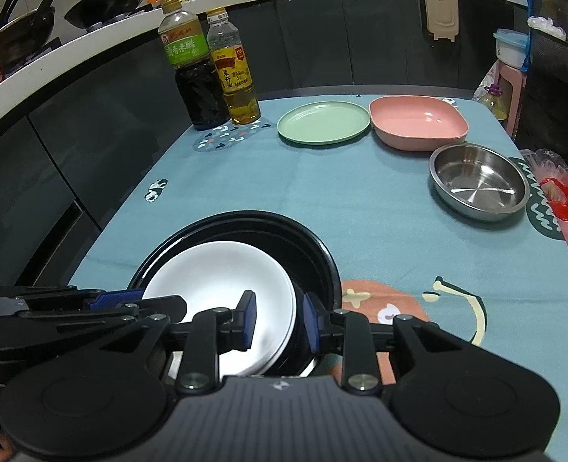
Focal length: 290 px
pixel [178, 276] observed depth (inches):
7.3
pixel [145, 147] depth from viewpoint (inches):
23.5
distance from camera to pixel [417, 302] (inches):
8.4
